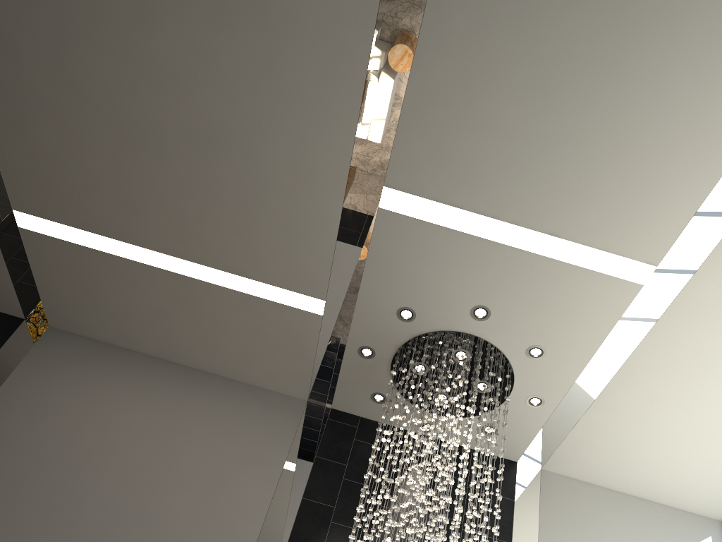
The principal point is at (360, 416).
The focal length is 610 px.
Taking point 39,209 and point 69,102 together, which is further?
point 39,209

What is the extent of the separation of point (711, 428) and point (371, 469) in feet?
11.7

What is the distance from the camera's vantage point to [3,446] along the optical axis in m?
6.24

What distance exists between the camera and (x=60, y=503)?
5.98 meters

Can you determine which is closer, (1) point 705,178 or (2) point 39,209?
(1) point 705,178

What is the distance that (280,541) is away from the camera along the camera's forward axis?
6.16m

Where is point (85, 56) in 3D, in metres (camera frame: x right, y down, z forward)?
(-2.11, -2.76, 4.66)

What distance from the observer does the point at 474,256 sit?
17.3 feet

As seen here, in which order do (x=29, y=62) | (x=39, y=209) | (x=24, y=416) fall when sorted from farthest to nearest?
(x=24, y=416) > (x=39, y=209) > (x=29, y=62)

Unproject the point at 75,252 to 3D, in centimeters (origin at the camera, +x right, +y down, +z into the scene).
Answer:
(-294, -169, 625)

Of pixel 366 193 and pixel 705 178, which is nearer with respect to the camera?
pixel 705 178

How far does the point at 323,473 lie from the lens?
6.74 m

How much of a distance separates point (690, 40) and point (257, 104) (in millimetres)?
2975

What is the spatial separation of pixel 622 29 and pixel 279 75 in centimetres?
233

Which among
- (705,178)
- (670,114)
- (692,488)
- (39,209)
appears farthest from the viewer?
(692,488)

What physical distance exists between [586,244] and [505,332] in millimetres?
1155

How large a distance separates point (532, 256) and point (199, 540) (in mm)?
4092

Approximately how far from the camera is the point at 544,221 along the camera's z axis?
489 cm

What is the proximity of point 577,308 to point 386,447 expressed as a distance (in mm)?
2133

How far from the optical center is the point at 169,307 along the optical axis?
658 centimetres

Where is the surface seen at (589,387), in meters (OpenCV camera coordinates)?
(2.31, -0.30, 6.16)

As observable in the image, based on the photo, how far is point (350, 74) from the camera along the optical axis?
435cm

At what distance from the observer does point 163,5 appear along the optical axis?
4.26 m
